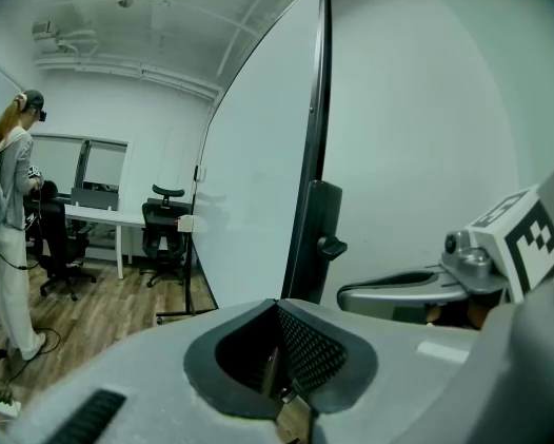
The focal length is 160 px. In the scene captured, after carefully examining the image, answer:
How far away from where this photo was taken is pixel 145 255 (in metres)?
1.974

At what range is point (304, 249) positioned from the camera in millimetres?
131

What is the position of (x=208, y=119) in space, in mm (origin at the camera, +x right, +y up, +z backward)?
(-1181, 1765, -2341)

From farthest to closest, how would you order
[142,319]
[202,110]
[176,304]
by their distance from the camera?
[202,110]
[176,304]
[142,319]

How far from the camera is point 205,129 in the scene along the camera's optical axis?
233.8 centimetres

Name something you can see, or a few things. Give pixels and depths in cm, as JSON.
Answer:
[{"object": "stand post", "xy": [312, 240], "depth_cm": 13.1}]

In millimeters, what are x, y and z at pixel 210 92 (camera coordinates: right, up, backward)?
(-1120, 2194, -2134)

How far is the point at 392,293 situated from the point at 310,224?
8.4cm

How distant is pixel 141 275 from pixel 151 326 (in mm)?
987

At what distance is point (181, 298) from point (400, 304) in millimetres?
2001

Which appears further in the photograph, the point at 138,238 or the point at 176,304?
the point at 138,238

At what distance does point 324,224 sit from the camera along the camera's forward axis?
13.1 centimetres

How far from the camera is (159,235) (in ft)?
5.056

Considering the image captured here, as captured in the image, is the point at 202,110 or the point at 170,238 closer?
the point at 170,238

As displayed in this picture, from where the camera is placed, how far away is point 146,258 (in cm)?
198.4

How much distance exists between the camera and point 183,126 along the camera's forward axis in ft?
7.000

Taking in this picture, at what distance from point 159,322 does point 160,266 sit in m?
0.987

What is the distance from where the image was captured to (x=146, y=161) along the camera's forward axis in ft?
6.210
